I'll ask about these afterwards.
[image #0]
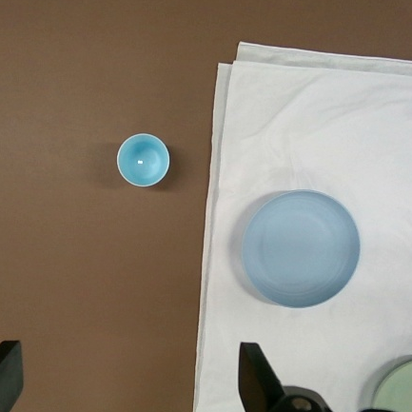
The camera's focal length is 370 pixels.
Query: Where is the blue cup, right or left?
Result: left
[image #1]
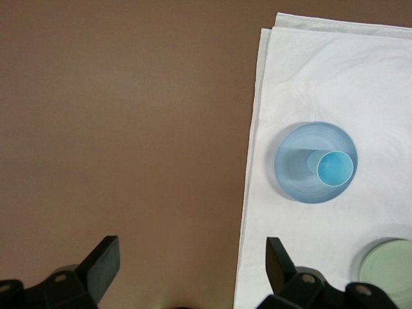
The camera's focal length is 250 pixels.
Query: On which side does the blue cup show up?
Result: right
